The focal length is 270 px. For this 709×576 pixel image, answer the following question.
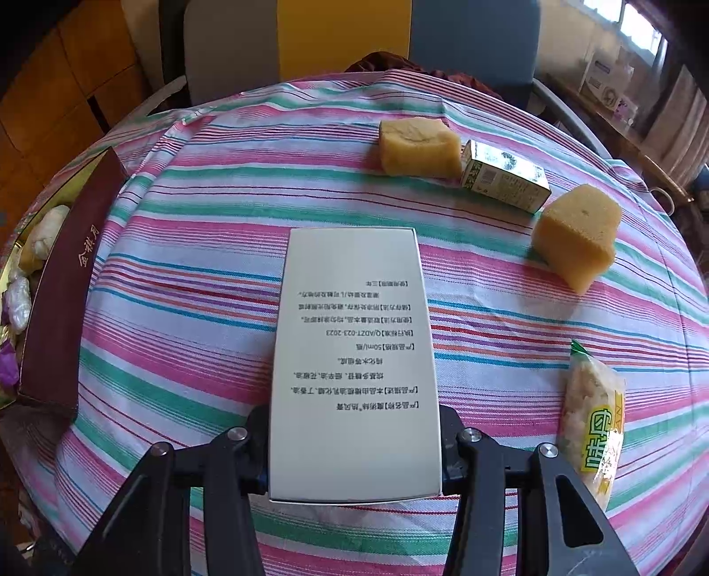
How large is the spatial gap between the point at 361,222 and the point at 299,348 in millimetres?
111

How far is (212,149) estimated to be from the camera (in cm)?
21.3

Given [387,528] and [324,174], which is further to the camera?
[324,174]

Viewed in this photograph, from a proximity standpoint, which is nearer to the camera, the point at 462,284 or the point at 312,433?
the point at 312,433

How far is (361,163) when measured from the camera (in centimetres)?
19.5

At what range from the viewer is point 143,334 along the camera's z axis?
13.1 centimetres

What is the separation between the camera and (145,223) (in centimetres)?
16.7

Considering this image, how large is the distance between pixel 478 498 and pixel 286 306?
80 millimetres

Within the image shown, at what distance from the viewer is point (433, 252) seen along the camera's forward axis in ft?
0.522

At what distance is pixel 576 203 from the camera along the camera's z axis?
0.126 m

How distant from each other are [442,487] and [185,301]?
15.9 centimetres

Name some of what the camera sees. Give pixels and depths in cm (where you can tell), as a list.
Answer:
- small green carton (505, 180): 16.2 cm
- snack packet (594, 417)
- white printed box (355, 368): 8.0 cm

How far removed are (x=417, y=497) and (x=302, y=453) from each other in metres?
0.035

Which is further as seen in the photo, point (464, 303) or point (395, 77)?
point (395, 77)

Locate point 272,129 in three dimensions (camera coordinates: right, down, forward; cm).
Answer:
(-8.1, -18.1, 22.2)

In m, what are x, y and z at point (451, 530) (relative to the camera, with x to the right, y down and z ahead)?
(0.047, 0.105, 0.091)

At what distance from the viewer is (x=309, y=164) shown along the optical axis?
0.637 ft

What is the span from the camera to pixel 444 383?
0.410 feet
